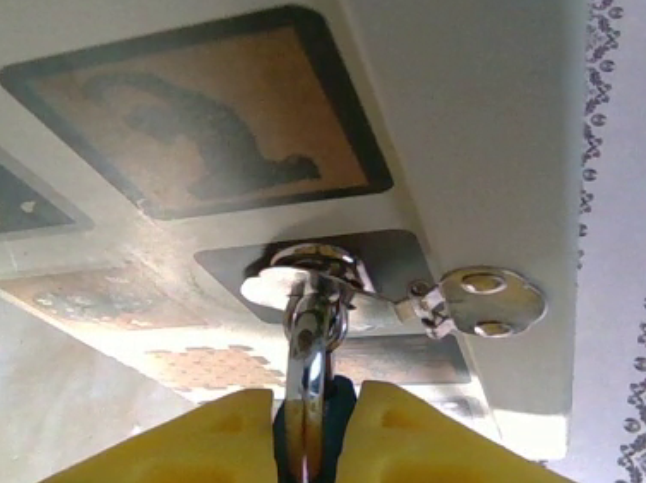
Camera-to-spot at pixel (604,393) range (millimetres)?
691
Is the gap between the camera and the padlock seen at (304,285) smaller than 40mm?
no
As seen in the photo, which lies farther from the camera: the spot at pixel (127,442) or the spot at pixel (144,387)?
spot at pixel (144,387)
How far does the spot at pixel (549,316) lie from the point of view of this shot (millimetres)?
93
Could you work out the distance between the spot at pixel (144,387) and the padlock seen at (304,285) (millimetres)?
162
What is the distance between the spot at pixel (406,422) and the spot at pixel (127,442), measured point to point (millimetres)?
32
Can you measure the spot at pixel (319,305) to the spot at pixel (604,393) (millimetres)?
682
